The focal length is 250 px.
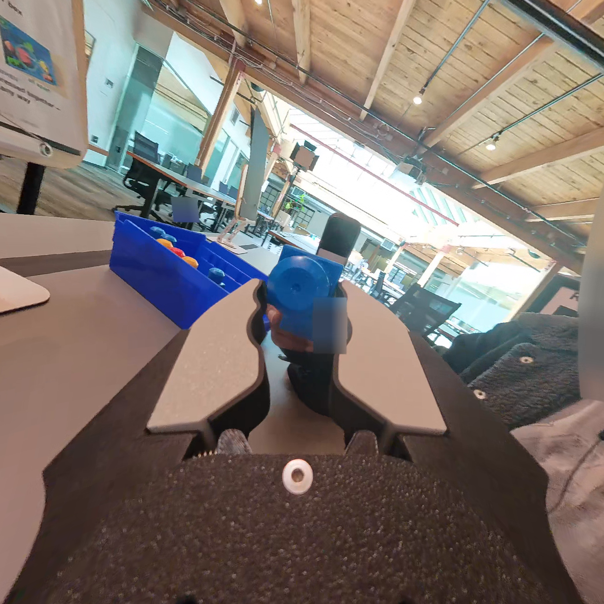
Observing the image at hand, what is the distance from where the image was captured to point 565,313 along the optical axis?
0.603 m

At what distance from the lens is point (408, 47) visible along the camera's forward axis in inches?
119.19

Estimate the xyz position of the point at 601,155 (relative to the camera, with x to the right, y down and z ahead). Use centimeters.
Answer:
(357.5, -174.2, 302.0)

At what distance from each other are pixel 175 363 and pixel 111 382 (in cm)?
24.9

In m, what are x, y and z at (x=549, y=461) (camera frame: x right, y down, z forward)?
(0.233, 0.151, 0.238)

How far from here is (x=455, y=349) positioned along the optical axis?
43.6 centimetres

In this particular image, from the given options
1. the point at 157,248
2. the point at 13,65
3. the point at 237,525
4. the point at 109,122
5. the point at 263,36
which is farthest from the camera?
the point at 109,122

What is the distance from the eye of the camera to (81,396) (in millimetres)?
232

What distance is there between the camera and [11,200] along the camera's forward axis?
6.813 feet

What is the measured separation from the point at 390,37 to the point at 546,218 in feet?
12.293

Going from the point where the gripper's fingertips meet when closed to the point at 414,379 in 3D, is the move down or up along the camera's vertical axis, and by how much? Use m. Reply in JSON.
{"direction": "down", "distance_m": 0.032}

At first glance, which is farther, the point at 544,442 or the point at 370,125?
the point at 370,125

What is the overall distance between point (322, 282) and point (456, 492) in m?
0.077

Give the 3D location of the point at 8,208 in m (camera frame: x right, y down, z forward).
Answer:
(-2.251, -0.718, 1.945)

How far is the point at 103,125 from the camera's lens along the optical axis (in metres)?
4.861

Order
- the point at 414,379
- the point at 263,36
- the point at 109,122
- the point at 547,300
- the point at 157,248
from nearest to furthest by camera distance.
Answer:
1. the point at 414,379
2. the point at 157,248
3. the point at 547,300
4. the point at 263,36
5. the point at 109,122

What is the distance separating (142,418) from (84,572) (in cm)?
2.8

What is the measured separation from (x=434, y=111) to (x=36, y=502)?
513.8 centimetres

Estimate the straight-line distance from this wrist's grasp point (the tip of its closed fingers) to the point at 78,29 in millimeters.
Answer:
430

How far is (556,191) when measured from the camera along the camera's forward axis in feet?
12.895

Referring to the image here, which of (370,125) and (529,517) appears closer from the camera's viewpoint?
(529,517)

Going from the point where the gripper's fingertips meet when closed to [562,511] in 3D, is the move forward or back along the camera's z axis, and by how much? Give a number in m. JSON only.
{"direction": "forward", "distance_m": 0.069}

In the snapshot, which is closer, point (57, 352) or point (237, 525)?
point (237, 525)

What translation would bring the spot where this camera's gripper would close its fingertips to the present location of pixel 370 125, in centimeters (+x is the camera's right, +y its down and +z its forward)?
(124.0, -316.4, 442.5)

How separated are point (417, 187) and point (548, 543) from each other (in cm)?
566.5

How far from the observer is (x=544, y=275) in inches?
194.97

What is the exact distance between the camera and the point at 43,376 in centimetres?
23.0
